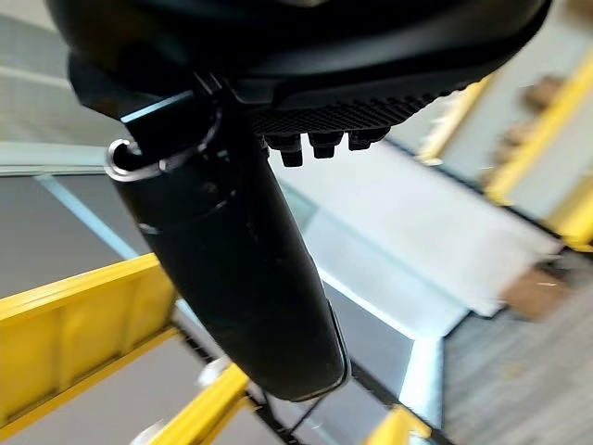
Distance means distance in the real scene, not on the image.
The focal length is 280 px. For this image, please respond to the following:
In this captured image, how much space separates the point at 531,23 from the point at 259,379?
10.5cm

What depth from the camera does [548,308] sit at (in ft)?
4.353

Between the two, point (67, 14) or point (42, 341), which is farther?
point (42, 341)

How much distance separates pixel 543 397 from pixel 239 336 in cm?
153.3

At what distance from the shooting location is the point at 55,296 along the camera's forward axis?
1.489 ft

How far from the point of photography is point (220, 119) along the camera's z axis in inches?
2.12

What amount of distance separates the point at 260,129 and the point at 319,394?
0.085 meters

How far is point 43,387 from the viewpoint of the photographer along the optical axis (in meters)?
0.523

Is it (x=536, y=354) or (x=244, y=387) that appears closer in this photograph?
(x=244, y=387)

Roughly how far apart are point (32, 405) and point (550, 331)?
70.35 inches

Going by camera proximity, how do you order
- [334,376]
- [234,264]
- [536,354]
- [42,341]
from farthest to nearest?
1. [536,354]
2. [42,341]
3. [334,376]
4. [234,264]

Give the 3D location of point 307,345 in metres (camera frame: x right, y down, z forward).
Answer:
(0.004, 0.034, 0.081)

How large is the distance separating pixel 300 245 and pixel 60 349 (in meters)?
0.659

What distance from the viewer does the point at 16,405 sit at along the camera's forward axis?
490 mm

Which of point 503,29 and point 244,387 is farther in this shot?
point 244,387

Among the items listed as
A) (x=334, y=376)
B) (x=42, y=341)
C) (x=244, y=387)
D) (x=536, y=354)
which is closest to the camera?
(x=334, y=376)

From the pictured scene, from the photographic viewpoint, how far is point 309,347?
82mm

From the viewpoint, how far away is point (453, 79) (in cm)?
5.2

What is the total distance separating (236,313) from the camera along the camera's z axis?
0.072 metres

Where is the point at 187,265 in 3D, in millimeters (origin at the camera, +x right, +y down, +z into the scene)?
(-24, 8, 64)

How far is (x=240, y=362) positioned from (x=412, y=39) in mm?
87

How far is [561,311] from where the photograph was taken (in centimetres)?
123.9

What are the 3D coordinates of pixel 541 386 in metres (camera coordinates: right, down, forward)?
(0.996, 0.634, 1.104)
